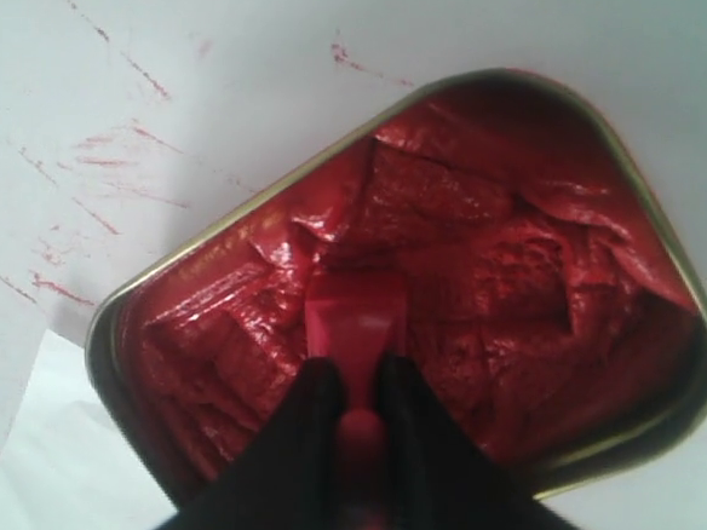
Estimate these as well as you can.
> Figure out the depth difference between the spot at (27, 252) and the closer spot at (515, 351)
~3.9 cm
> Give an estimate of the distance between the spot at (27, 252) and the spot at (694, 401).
~17.5 cm
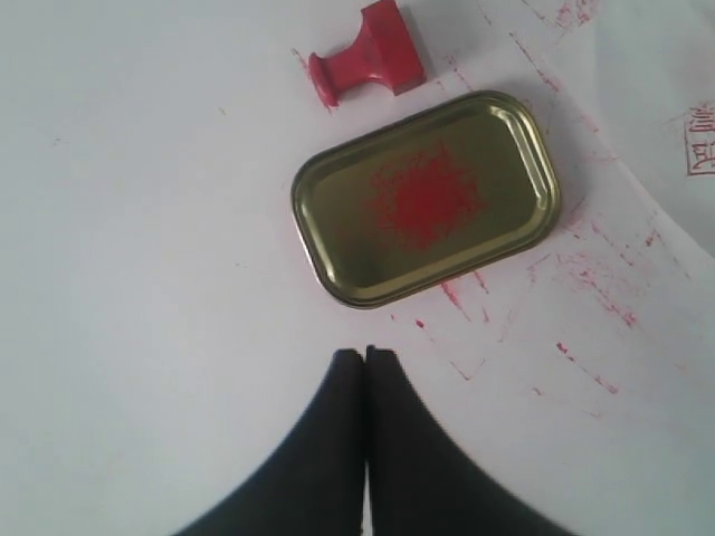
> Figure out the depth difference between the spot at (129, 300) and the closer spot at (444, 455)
~21.6 cm
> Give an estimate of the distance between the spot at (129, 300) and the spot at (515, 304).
~20.6 cm
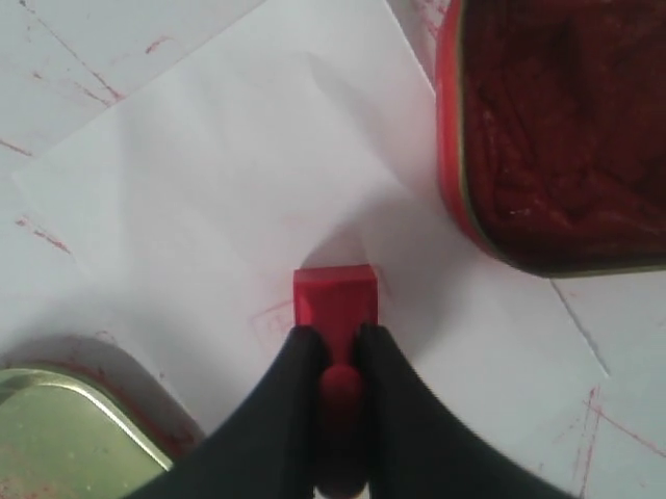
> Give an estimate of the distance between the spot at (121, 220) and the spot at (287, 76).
~5.1 cm
